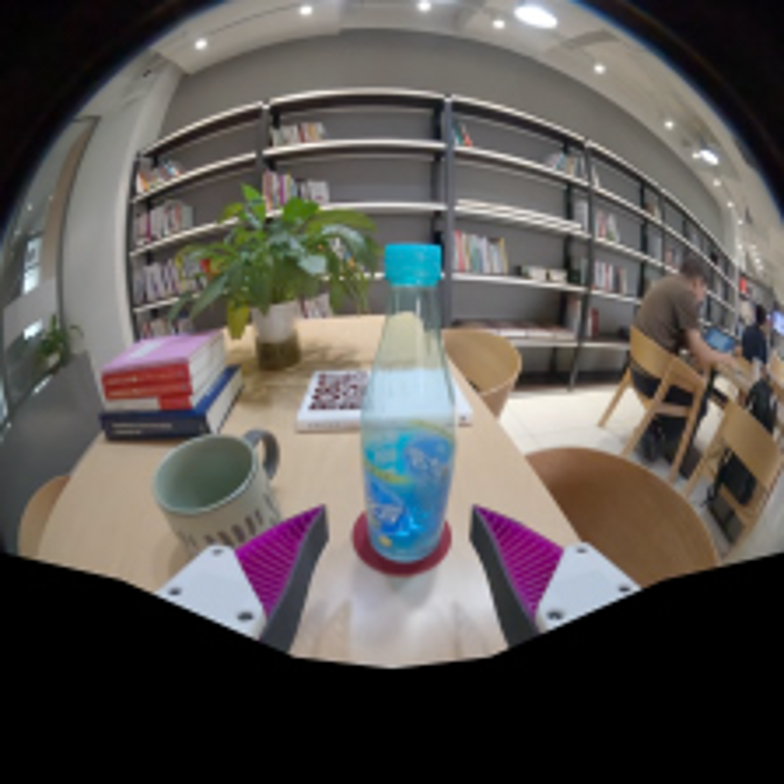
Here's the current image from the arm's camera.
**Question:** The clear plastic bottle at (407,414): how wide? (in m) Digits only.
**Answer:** 0.050

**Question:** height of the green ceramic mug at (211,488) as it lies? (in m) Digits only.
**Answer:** 0.092

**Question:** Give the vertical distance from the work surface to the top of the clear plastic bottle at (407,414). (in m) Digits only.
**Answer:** 0.227

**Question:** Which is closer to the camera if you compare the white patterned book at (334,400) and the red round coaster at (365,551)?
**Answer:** red round coaster

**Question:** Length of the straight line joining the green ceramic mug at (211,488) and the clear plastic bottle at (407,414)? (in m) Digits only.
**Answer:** 0.211

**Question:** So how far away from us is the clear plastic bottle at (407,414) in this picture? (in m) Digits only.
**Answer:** 0.165

